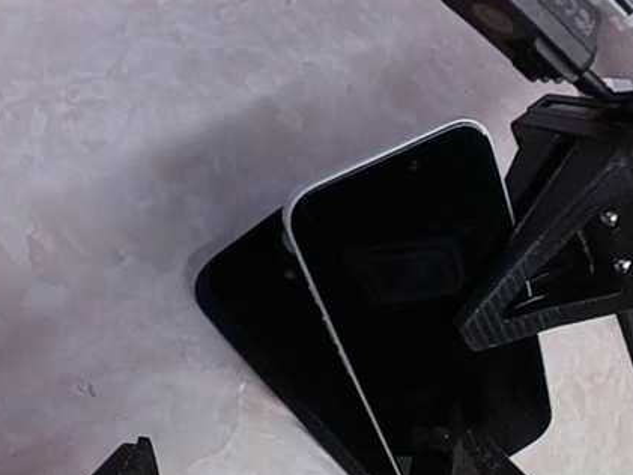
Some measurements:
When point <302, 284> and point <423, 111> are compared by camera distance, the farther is point <423, 111>.
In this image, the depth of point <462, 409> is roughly 19.3 cm.
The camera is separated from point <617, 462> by 28.7 cm.
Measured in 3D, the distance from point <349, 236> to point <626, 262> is 9.8 cm.
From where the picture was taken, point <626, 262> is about 16.3 cm away.
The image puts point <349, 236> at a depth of 16.3 cm.
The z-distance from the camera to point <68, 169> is 20.6 cm.
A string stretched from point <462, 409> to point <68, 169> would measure 18.7 cm.
